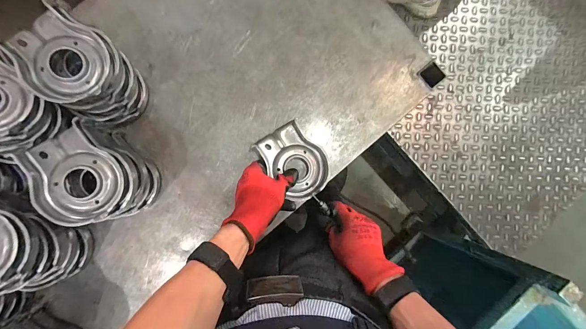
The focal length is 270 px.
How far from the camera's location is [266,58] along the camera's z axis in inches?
18.77

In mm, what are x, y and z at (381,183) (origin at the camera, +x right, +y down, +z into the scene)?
(392, 82, 1219)

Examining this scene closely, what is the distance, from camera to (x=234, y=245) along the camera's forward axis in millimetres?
310

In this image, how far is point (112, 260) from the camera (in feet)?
1.521

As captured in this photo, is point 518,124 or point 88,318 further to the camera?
point 518,124

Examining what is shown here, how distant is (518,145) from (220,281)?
1096 millimetres

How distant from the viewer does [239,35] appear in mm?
480

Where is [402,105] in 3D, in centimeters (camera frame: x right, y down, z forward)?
(19.2, -10.3, 47.9)

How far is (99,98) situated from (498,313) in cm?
86.7

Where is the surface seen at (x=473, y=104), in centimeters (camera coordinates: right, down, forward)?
(60.8, -20.3, 92.8)

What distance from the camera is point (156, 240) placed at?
0.465m

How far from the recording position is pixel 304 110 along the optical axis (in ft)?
1.560

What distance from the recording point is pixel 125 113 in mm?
436

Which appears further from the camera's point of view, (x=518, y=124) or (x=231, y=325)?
(x=518, y=124)

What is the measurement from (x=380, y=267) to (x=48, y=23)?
0.566 m

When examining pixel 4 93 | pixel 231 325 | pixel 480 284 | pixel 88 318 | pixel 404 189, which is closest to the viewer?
pixel 231 325

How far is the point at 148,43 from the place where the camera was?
0.475m

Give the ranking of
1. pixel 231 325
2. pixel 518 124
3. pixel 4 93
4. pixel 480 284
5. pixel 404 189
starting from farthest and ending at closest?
pixel 404 189, pixel 518 124, pixel 480 284, pixel 4 93, pixel 231 325

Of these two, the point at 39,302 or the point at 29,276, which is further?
the point at 39,302

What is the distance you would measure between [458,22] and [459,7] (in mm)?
51

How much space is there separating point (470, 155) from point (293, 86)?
767 mm

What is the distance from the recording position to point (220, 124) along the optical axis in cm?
47.0

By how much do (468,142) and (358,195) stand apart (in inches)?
19.21
